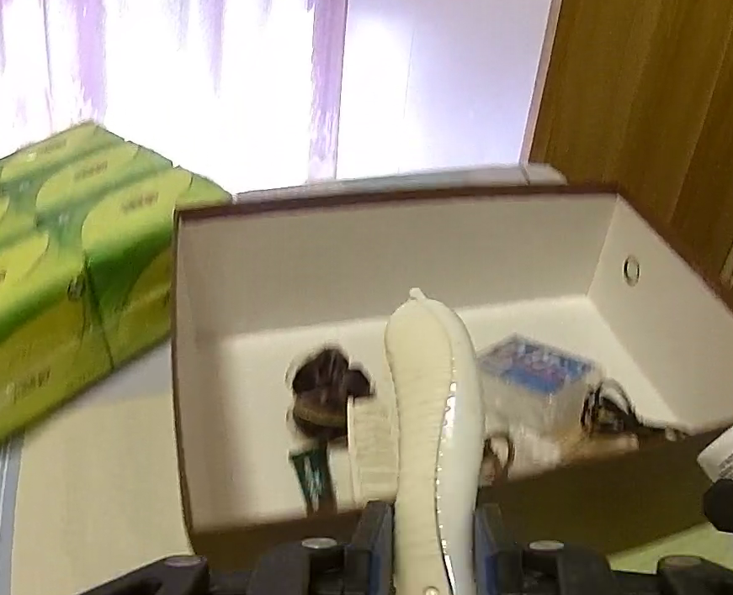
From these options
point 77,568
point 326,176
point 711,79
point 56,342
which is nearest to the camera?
point 77,568

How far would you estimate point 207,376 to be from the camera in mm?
437

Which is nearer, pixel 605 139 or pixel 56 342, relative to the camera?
pixel 56 342

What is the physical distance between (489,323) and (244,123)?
115.7 centimetres

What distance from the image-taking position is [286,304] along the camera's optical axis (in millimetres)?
464

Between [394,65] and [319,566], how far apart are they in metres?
1.155

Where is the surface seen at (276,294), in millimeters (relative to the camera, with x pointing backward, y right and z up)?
(-456, -66, 3)

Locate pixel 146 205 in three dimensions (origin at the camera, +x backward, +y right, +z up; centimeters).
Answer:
(-44.0, -16.3, 7.0)

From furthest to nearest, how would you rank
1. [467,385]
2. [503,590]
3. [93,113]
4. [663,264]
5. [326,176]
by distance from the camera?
[326,176], [93,113], [663,264], [467,385], [503,590]

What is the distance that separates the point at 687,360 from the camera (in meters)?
0.407

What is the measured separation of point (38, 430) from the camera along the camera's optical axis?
387mm

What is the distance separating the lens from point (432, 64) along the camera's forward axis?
3.243 ft

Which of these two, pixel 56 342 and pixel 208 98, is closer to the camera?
pixel 56 342

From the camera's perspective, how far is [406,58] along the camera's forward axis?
108.1 cm

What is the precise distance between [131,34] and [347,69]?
513 mm

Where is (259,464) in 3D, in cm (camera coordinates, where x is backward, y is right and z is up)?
(-38.0, -6.9, -10.3)

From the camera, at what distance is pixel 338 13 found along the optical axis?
136.4 cm

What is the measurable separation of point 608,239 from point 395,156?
771mm

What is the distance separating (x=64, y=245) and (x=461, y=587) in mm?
363

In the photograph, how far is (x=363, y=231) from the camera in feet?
1.444

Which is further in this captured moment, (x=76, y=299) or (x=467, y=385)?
(x=76, y=299)

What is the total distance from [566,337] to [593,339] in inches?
0.93

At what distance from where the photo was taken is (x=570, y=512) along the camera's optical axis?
0.886ft
